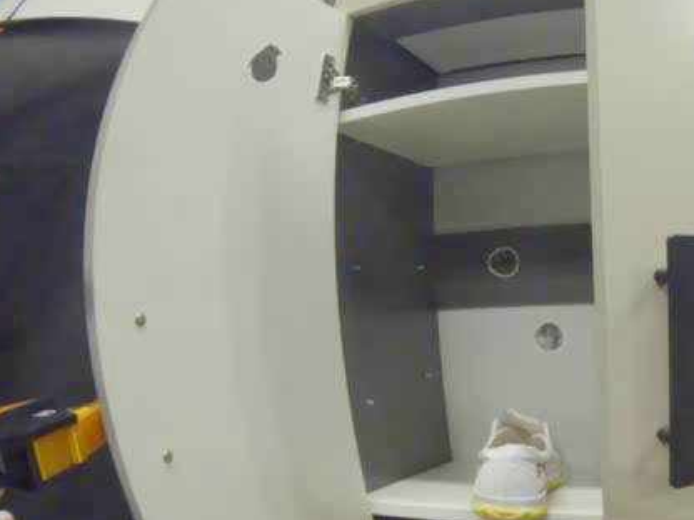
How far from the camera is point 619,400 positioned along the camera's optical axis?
248 millimetres

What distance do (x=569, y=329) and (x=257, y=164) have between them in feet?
1.56

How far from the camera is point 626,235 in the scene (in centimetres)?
26.0

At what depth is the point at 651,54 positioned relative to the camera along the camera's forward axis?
0.902 feet

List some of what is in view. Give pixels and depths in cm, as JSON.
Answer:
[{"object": "black handle", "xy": [691, 359], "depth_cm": 23.1}, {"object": "white shoe", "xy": [514, 465], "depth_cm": 40.8}, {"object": "grey shoe cabinet", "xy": [467, 120], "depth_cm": 54.4}]

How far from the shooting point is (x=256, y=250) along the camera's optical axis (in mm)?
440

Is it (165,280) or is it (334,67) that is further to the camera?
(334,67)

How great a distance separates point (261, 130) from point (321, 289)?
0.579ft

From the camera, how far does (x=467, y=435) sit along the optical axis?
28.58 inches

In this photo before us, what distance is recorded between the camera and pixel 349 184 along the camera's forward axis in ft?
1.89

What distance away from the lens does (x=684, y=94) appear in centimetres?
27.1

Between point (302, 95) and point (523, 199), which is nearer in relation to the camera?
point (302, 95)

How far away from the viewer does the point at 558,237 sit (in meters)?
0.68

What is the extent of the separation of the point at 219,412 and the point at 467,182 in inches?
20.49

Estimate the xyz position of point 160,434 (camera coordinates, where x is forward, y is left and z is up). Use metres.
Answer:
(0.327, 0.132, -0.111)

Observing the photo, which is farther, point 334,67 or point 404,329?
point 404,329

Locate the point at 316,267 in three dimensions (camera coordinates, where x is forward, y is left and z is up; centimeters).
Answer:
(50.5, 2.9, -0.7)
